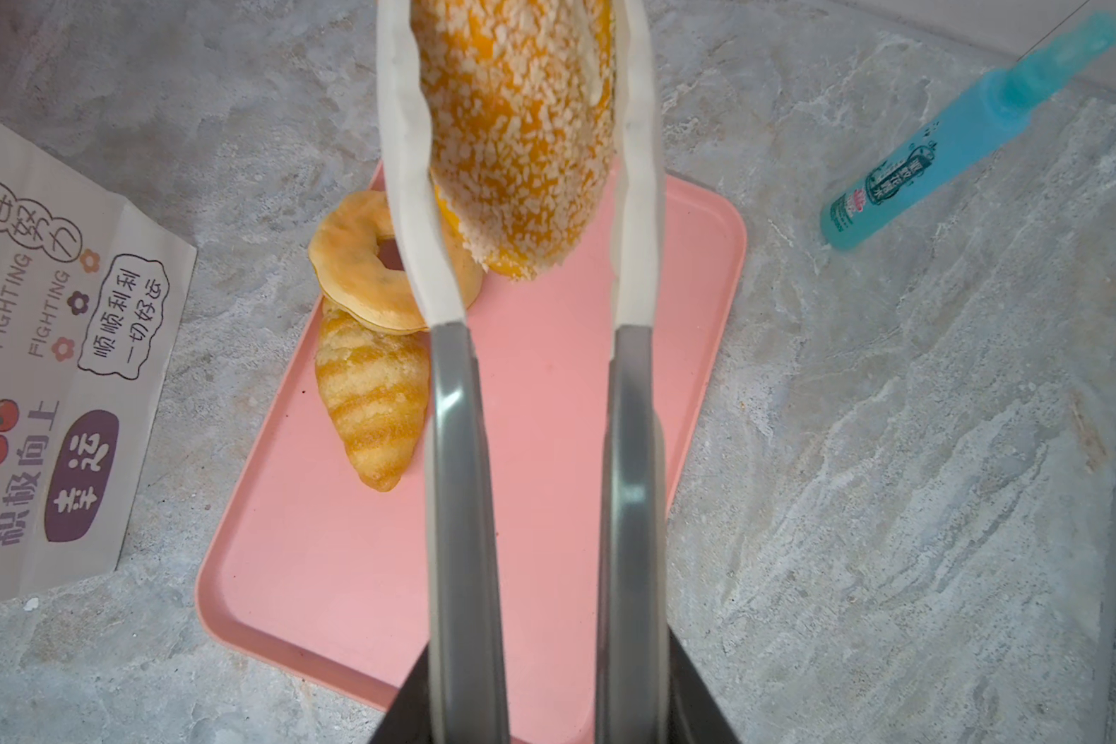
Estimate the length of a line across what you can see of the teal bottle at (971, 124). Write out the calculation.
True size ≈ 3.1 cm
Edge pixels: (953, 102), (993, 151)
Size in the image = sqrt((993 - 953)^2 + (151 - 102)^2) = 63 px
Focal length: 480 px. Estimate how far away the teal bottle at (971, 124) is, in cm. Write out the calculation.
Depth = focal length * true size / size in the image = 480 * 3.1 / 63 = 23.6 cm
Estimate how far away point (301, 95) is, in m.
0.363
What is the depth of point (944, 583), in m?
0.329
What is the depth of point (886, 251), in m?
0.363
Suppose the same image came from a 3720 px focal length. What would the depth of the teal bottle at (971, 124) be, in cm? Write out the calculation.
Depth = focal length * true size / size in the image = 3720 * 3.1 / 63 = 183.0 cm
